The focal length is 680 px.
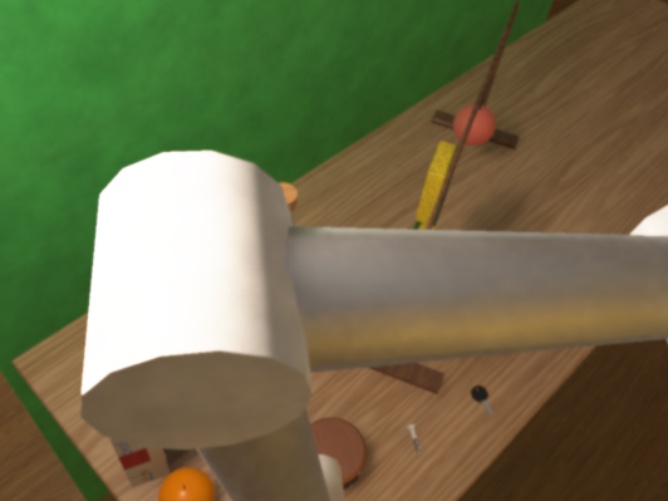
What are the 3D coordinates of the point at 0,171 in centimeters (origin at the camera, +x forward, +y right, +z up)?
(86.8, -42.4, 10.1)

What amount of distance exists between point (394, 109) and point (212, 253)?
1.32 metres

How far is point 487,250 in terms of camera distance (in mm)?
353

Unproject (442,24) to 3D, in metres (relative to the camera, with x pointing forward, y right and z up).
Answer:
(1.447, 0.233, 0.485)

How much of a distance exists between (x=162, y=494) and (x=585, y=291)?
1.876 ft

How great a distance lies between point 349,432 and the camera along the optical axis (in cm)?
84.2

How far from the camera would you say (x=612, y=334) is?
0.40m

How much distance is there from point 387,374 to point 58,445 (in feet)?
2.70

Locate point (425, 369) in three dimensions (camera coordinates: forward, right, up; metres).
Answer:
(0.929, 0.125, -0.163)

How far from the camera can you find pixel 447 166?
819 mm

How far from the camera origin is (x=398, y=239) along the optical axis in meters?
0.33

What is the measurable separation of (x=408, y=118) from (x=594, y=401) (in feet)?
3.90

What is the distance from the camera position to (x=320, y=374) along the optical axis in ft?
3.04

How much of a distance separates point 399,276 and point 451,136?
96.3 centimetres

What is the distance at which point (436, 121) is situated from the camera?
1.24m

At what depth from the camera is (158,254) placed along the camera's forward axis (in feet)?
0.87

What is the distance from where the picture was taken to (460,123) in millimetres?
1066
